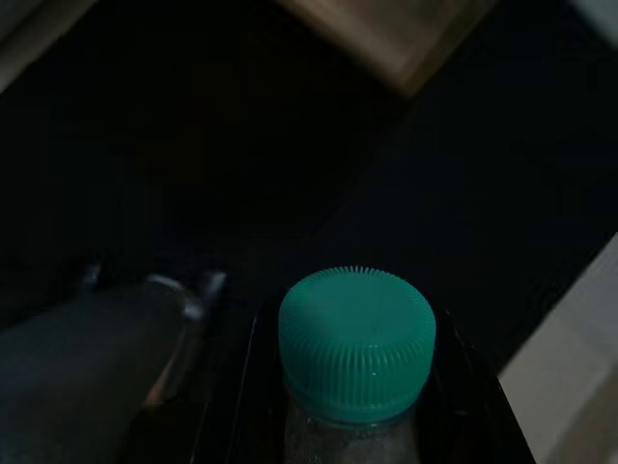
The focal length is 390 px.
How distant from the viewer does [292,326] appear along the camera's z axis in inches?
2.68

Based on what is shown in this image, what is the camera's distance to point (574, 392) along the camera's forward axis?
61.2 cm

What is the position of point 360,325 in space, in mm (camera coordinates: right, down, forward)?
(8, 17, 66)

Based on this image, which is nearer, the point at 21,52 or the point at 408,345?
the point at 408,345

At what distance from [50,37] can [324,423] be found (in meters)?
0.769

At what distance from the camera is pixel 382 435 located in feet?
0.220

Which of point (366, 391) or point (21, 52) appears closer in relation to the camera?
point (366, 391)

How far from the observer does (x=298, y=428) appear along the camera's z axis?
69 millimetres

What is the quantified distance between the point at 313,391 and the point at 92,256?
0.612 m

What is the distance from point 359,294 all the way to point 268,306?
21 millimetres

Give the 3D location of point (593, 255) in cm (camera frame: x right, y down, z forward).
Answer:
(46.1, 4.6, 63.6)

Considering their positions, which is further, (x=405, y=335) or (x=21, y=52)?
(x=21, y=52)

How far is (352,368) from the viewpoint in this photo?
6.2 centimetres

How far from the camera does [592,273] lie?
63.3 cm

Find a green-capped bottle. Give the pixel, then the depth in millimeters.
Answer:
(356, 341), 63 millimeters

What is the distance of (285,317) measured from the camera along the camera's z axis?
7.0 centimetres

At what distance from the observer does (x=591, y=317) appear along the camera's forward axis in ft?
2.055

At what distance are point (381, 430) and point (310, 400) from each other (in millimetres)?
14
